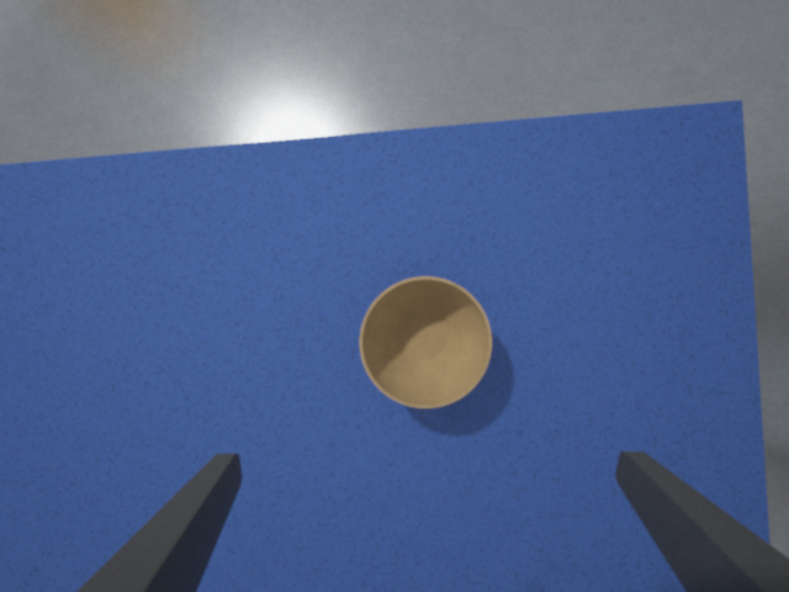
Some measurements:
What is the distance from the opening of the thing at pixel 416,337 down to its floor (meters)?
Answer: 0.05
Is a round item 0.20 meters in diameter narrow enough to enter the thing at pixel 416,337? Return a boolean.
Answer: False
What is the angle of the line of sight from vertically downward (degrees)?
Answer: 1
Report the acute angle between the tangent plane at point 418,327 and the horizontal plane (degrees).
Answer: 0
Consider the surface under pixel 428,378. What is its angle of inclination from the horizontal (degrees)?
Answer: 50
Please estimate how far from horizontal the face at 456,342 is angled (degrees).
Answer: 43
